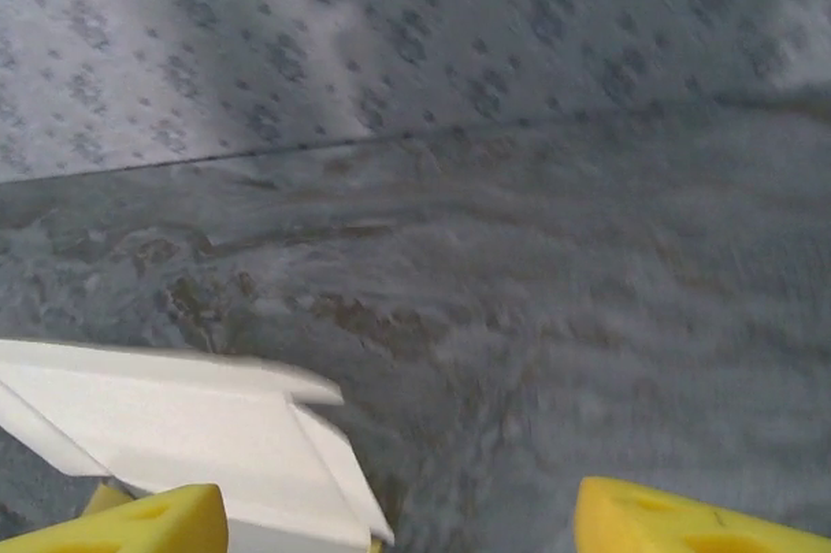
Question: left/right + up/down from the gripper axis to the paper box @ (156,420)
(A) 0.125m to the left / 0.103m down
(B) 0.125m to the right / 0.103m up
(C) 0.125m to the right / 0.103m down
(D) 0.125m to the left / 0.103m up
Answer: (A)

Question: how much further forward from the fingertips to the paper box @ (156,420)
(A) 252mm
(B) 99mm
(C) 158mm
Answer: (C)

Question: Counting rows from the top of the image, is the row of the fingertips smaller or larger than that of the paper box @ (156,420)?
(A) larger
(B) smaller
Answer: (A)

